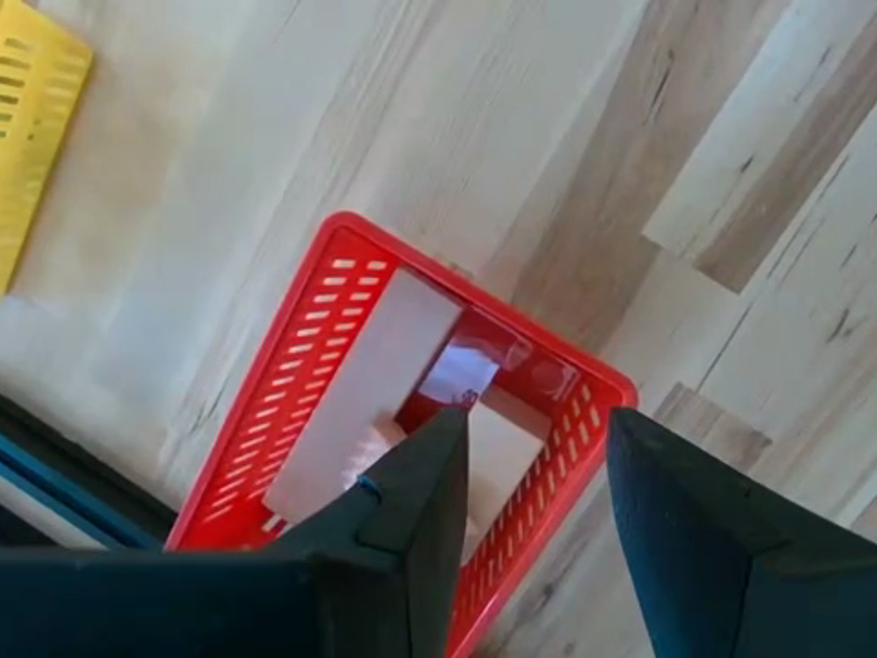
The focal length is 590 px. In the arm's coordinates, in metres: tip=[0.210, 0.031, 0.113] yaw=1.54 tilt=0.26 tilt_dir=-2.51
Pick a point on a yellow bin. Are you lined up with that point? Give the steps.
Yellow bin: at (26, 63)
Where the gripper would land: (573, 336)
Offset right in the picture: about -0.202 m
Offset up in the picture: about 0.106 m
Picture right, in the arm's axes = (cos(yaw), sin(yaw)) = (cos(1.54), sin(1.54)) = (0.031, 1.000)
Picture up, in the arm's axes = (-sin(yaw), cos(yaw)) = (-1.000, 0.031)
Move = offset right * picture right + offset up * picture up = -0.202 * (0.031, 1.000) + 0.106 * (-1.000, 0.031) = (-0.112, -0.199) m
New position = tip + move = (0.210, 0.031) + (-0.112, -0.199) = (0.098, -0.168) m
Length of the move = sqrt((-0.112)^2 + (-0.199)^2) = 0.228 m
Lined up (within 0.02 m)? 0.228 >= 0.02, so no
